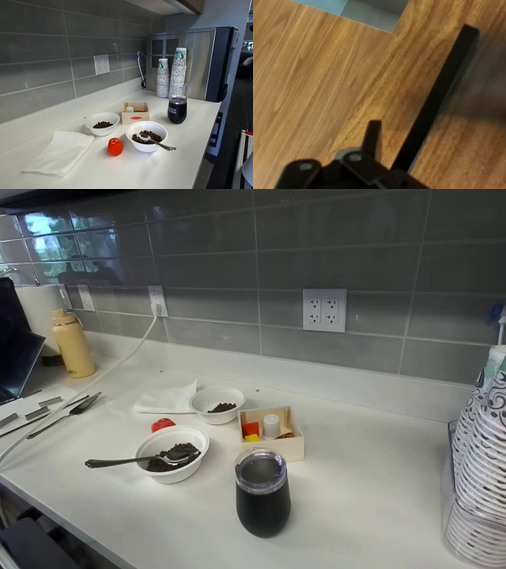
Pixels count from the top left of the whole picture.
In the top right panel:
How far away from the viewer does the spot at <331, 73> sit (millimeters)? 456 millimeters
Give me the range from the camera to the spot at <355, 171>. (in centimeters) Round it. 11 centimeters
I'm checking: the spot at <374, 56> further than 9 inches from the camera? yep
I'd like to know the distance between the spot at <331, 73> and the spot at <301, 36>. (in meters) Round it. 0.12 meters
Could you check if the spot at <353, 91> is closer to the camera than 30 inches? yep
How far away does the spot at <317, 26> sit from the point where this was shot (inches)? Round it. 20 inches
